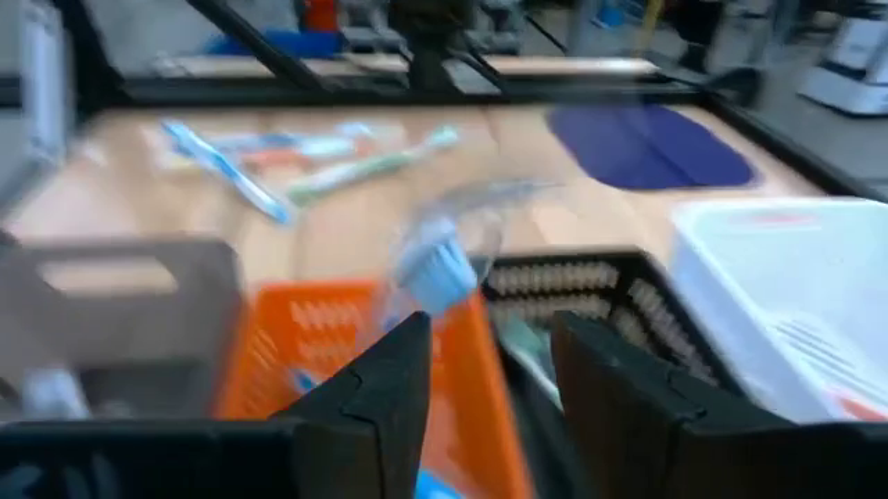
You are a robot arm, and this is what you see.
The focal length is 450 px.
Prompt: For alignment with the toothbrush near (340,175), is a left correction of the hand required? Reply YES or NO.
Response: YES

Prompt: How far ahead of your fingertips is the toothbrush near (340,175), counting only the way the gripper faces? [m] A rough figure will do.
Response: 0.31 m

